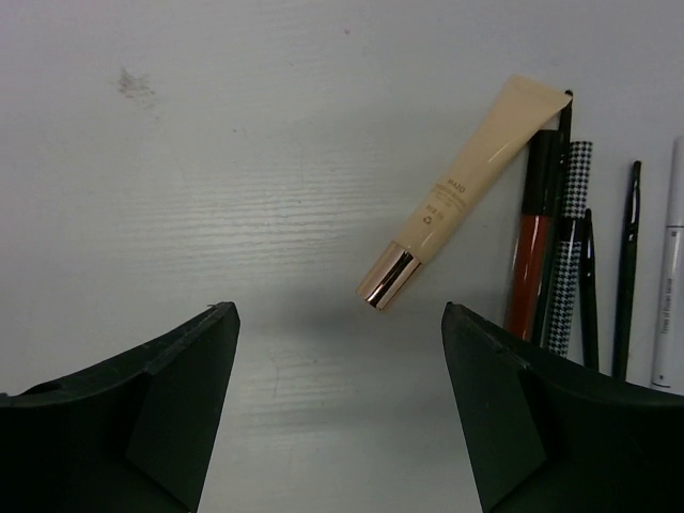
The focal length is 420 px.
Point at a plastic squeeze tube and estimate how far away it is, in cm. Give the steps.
Location: (460, 187)
Edges: (358, 293), (546, 85)
Apparent size = sqrt((546 - 358)**2 + (293 - 85)**2) = 280 px
Actual size ~ 12.8 cm
Depth = focal length * actual size / apparent size = 420 * 12.8 / 280 = 19.2 cm
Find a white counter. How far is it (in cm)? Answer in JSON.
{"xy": [192, 192], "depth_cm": 20.2}
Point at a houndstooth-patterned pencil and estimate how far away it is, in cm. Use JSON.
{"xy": [570, 235], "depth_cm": 18.8}
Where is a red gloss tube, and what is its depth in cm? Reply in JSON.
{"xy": [526, 262], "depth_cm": 18.7}
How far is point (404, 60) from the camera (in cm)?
19.5
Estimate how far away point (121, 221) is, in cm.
20.5
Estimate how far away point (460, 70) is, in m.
0.194
